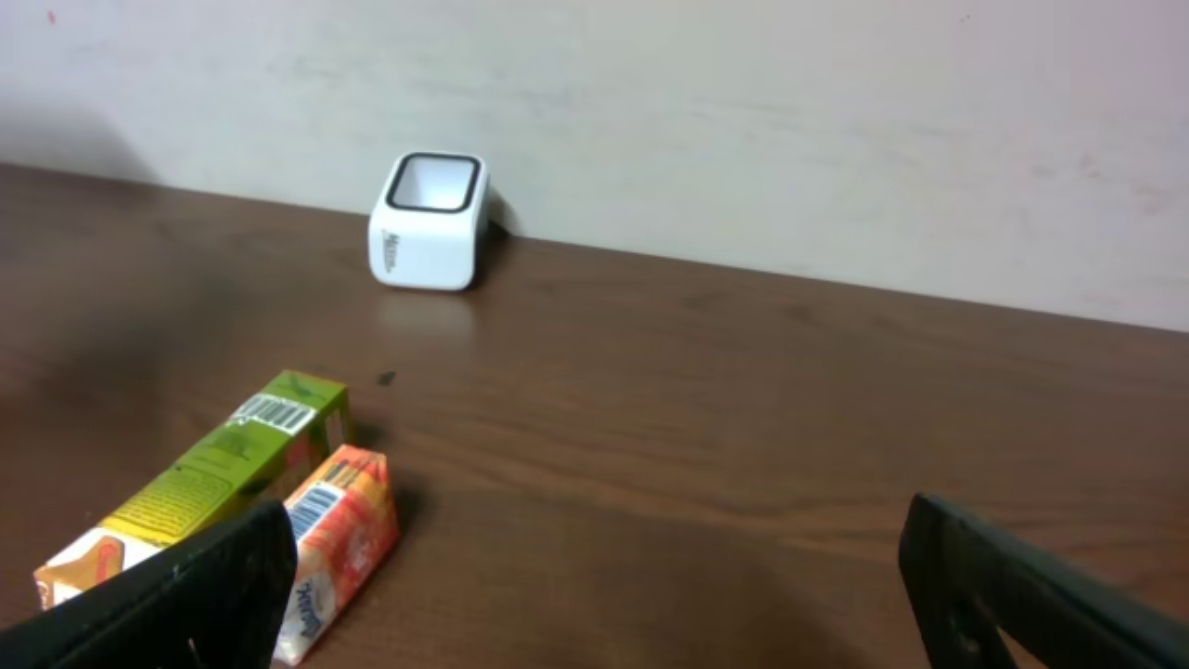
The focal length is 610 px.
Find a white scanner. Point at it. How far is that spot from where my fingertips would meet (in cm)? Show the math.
Where the fingertips would meet: pixel (587, 553), depth ≈ 9.5 cm
White scanner: pixel (428, 225), depth ≈ 48.3 cm
Ahead = object depth - fingertip depth = 48.3 - 9.5 = 38.8 cm
Right of the fingertips ≈ -12.9 cm
Down from the fingertips ≈ -12.0 cm
Straight-line distance = √(ahead² + right² + down²) = √(38.8² + (-12.9)² + (-12.0)²) = 42.6 cm
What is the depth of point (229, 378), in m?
0.39
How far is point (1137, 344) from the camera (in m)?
0.52
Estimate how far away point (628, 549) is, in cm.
29.6
